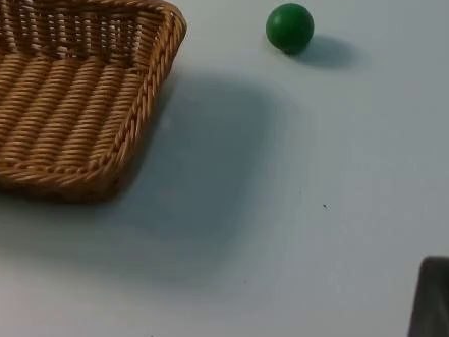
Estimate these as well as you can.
The basket located at <29, 83> stays put; if you carried the green ball there, would you move it right or left across the image?
Left

Looking at the gripper camera image, is the green ball wider than 0.99 inches? Answer yes or no.
Yes

Which way does the green ball have to go in the picture to reach the basket located at <29, 83>? Up or down?
Down

